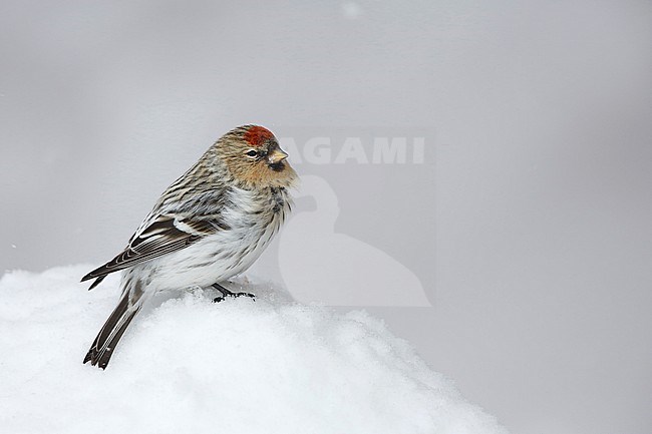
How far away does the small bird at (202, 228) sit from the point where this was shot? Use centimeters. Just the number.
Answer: 53.4
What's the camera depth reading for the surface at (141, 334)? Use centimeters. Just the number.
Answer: 50.7
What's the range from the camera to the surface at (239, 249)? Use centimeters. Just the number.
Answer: 53.4
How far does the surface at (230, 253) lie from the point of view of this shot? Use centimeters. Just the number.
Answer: 53.2
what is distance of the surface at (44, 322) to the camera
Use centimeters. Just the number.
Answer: 53.3
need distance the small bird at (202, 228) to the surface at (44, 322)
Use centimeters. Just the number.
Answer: 7.5
